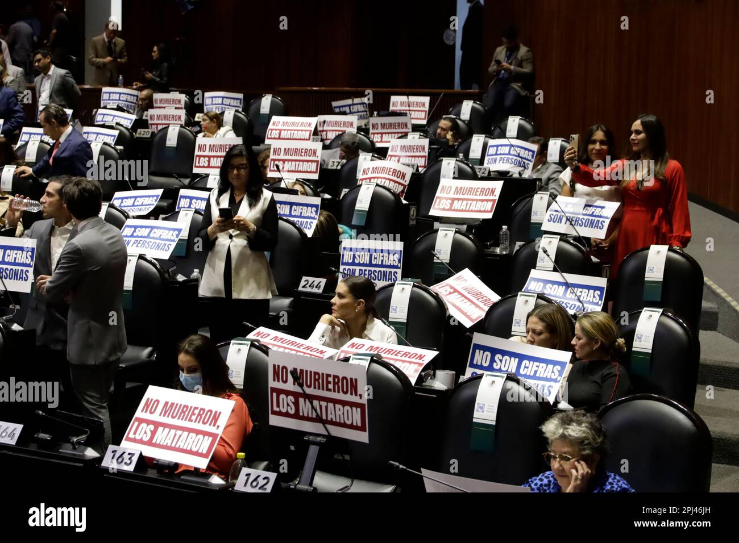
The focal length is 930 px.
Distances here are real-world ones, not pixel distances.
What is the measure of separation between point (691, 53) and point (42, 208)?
238 inches

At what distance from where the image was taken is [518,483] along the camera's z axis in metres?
3.30

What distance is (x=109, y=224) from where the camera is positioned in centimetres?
423

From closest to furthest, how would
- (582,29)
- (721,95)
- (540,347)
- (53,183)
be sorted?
(540,347) < (53,183) < (721,95) < (582,29)

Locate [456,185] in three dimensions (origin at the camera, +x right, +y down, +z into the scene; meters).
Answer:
(0.57, -0.57, 6.14)

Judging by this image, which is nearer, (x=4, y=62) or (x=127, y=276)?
(x=127, y=276)

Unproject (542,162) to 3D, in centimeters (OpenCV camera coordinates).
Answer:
(144, -91, 780)

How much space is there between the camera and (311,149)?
723cm

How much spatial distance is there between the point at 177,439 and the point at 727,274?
4.39 meters

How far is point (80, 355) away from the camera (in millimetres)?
4207

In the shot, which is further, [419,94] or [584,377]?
[419,94]

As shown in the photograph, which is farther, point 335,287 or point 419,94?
point 419,94

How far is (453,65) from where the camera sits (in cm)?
1532

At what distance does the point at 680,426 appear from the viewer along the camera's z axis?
309 cm

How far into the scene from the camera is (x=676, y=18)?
866cm

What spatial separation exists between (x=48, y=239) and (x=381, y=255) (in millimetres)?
1721

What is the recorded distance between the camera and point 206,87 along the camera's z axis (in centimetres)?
1457

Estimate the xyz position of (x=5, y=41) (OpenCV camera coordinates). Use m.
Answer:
(-4.82, -3.04, 12.37)

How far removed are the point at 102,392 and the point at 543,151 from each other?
4638 millimetres

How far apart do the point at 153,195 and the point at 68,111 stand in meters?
3.40

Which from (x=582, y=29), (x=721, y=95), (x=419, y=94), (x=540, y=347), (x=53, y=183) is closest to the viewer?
(x=540, y=347)

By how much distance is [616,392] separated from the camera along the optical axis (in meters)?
3.71

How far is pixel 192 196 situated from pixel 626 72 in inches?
205
